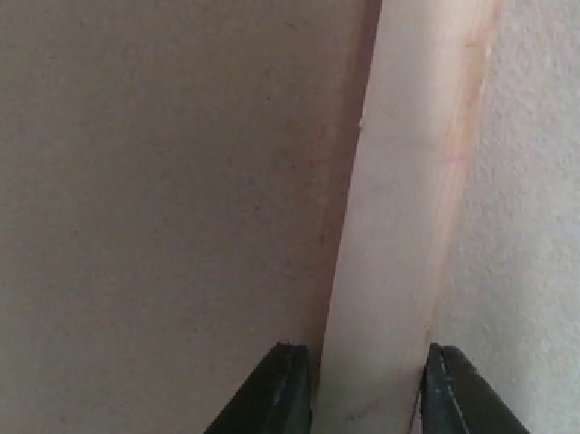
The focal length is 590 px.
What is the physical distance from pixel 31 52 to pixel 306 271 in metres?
0.061

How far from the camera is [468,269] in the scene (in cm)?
9.6

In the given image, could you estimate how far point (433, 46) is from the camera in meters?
0.081

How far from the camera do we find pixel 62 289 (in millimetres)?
117

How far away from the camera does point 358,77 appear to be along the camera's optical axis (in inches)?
3.53

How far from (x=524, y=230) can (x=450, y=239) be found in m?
0.013

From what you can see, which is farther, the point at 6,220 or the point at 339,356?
the point at 6,220

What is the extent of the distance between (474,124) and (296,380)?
4.5 cm

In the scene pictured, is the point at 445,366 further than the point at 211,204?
No

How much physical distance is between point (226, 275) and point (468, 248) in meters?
0.041

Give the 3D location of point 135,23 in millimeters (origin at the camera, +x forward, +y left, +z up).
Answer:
(99, 25, 32)

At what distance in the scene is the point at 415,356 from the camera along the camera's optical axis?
9.1cm

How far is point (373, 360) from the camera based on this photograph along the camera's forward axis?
92 millimetres

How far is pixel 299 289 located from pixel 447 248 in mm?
26

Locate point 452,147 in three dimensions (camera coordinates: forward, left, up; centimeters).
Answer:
(8.5, -2.4, 1.0)

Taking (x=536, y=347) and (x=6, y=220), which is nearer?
(x=536, y=347)

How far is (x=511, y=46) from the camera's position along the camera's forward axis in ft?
0.282

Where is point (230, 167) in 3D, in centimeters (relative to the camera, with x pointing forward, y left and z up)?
(10.0, 1.0, 0.8)

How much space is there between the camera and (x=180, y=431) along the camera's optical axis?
4.60 inches

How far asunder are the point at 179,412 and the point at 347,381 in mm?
38

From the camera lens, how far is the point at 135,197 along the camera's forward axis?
0.107 meters
